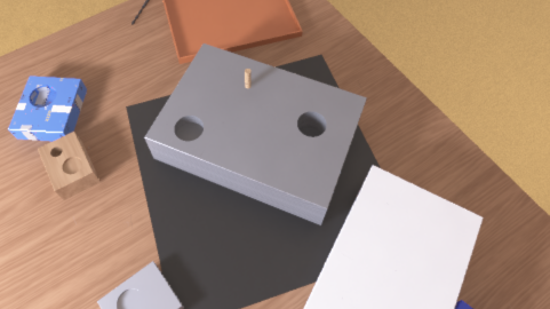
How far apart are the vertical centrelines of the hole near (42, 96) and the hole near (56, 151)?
About 8.8 centimetres
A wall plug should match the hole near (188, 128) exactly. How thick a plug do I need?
About 3.3 centimetres
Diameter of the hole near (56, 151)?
About 1.4 centimetres
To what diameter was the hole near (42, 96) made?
About 3.4 centimetres
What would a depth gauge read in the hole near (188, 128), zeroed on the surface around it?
About 1.6 centimetres
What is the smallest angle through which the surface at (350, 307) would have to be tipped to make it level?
About 0 degrees
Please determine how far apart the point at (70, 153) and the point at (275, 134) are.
About 23.7 centimetres
